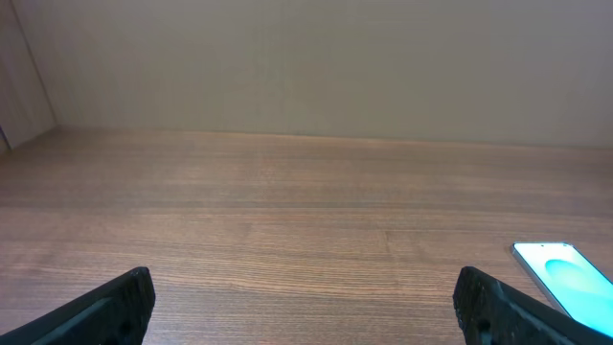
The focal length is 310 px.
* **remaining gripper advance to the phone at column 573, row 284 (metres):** 0.155
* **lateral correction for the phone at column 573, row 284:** right
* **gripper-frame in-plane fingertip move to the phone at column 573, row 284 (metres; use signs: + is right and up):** 0.264, -0.161
